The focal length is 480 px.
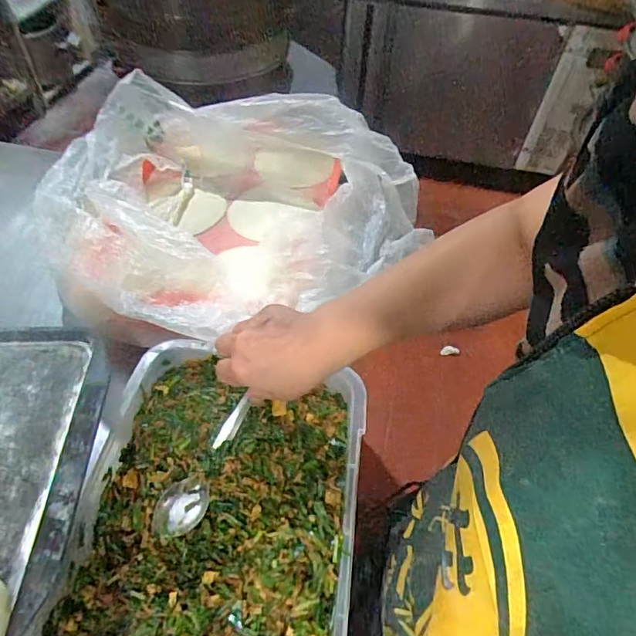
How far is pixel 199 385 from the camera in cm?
51.2

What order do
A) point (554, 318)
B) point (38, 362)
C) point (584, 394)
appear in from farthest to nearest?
point (38, 362)
point (554, 318)
point (584, 394)

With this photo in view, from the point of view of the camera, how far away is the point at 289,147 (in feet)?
2.378

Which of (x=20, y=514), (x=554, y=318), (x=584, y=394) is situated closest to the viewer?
(x=584, y=394)

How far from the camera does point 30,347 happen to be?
0.491m

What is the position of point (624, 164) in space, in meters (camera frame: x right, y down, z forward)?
(0.129, -0.065, 0.201)

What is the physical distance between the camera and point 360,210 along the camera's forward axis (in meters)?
0.661

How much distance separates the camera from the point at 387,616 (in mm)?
378

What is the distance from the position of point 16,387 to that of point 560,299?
47.6 cm

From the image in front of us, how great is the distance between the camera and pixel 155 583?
0.437 metres

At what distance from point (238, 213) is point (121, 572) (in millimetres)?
480

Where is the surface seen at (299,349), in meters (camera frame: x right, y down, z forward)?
(-0.016, 0.026, 0.399)

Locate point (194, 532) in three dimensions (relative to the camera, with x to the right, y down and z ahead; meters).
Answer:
(-0.119, 0.208, 0.461)

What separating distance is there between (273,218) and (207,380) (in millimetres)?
281

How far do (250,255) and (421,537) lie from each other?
42.7 centimetres

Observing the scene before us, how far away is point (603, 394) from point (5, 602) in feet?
1.310

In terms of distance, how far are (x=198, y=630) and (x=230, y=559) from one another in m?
0.061

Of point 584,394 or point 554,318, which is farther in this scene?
point 554,318

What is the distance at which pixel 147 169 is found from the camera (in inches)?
28.07

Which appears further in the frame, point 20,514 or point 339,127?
point 339,127

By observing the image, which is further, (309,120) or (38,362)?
(309,120)

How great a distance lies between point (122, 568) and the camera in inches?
16.92

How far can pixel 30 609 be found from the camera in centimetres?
34.3
